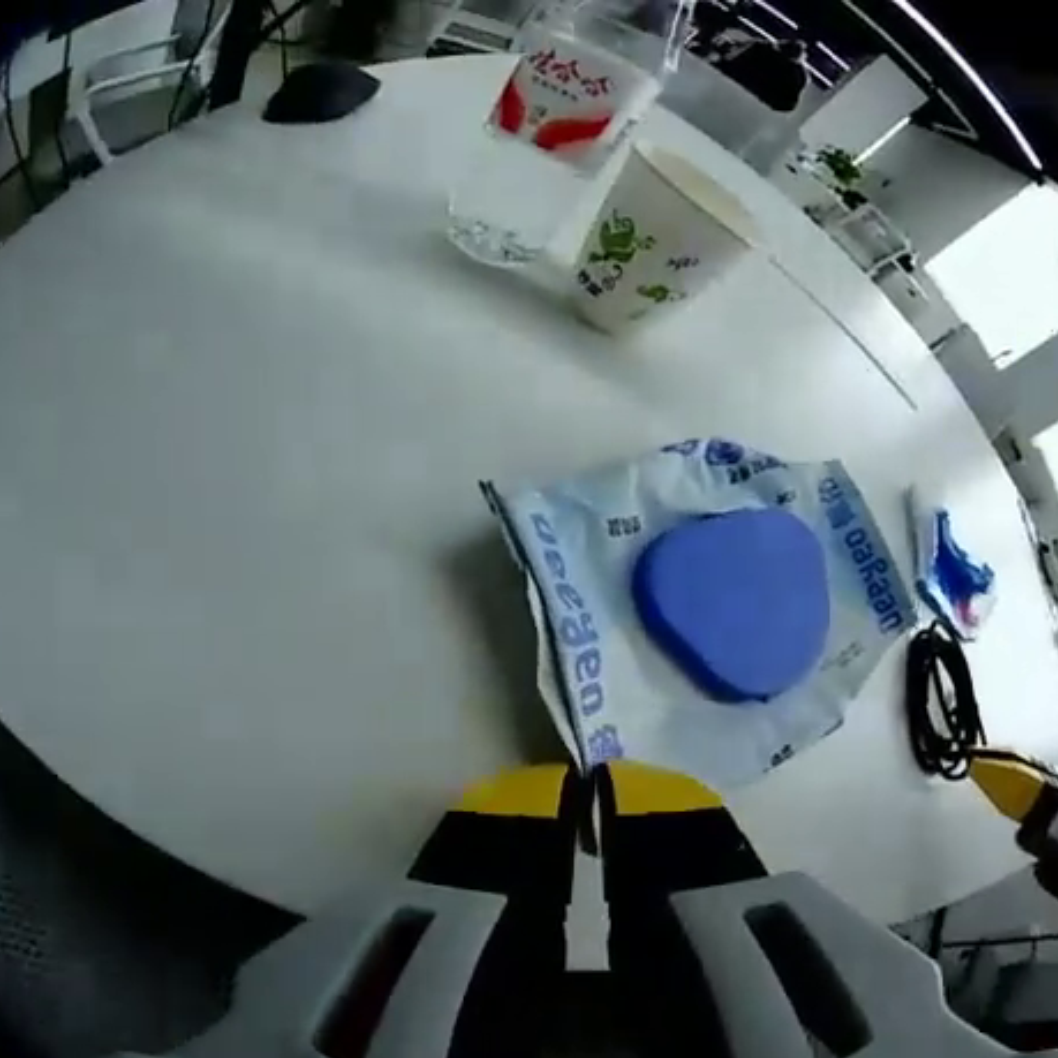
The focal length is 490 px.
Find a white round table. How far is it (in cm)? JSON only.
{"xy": [206, 464], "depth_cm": 10.4}
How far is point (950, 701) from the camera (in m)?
0.28
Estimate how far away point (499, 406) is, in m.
0.16
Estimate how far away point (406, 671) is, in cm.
11.7
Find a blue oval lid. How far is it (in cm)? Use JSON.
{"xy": [734, 605], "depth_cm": 16.2}
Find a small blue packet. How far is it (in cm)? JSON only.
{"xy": [955, 565], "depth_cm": 31.5}
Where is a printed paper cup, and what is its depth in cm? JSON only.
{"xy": [655, 243], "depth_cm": 16.3}
